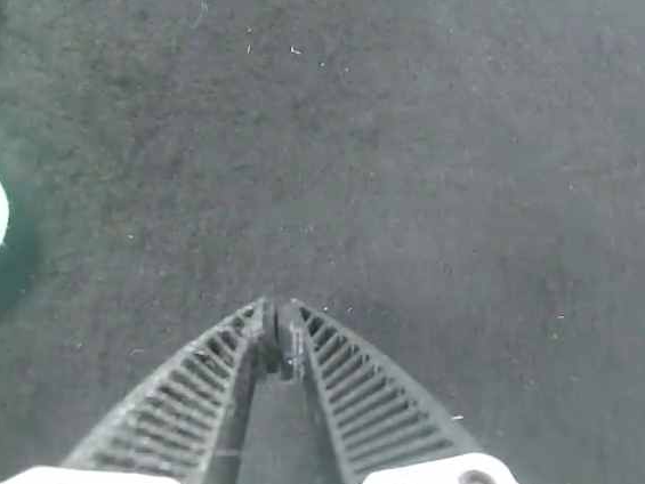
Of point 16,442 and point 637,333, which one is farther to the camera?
point 637,333

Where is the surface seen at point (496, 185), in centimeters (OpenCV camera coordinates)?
(6.5, -2.1, 19.5)

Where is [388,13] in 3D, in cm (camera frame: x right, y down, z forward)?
(2.7, -9.3, 21.3)

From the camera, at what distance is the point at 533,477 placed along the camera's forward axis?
16.5 cm

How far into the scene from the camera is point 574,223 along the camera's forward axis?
195mm

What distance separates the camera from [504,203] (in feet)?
0.635

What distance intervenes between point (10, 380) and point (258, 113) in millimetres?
116

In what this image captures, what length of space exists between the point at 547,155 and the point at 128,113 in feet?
0.515

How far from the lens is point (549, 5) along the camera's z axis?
9.01 inches

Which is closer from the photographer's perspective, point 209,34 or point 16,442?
point 16,442

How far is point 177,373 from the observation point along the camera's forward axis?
98 millimetres

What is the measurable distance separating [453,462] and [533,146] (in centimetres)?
15.7

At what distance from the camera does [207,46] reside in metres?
0.195

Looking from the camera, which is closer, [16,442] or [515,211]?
[16,442]

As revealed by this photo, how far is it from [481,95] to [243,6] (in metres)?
0.099

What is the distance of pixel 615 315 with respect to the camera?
0.186 m

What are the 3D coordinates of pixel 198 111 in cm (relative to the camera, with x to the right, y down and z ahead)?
(-4.4, -4.7, 18.6)

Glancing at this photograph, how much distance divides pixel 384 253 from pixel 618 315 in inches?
3.43

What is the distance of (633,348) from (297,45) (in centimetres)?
16.5

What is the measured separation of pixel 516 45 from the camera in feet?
0.717

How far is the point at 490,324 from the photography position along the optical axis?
178 millimetres
